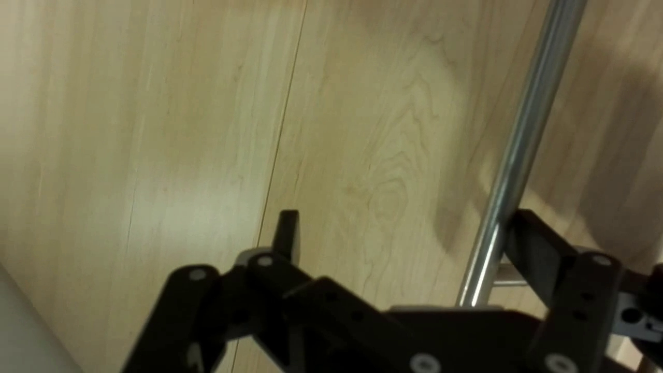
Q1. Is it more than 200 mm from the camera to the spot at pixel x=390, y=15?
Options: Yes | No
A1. Yes

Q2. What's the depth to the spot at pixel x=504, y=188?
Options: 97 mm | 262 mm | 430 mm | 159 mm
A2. 159 mm

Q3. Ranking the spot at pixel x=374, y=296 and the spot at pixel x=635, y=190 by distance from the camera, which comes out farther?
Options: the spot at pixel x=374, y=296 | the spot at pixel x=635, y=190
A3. the spot at pixel x=374, y=296

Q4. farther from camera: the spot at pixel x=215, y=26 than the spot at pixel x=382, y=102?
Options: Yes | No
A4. Yes

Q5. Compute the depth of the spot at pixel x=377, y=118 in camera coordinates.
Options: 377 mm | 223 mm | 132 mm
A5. 377 mm

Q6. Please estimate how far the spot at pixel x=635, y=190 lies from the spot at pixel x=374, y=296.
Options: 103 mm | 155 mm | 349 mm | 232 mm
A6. 232 mm

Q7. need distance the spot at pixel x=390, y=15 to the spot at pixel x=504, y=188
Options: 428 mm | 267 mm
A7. 267 mm

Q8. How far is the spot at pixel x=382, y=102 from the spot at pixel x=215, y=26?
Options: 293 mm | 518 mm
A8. 293 mm

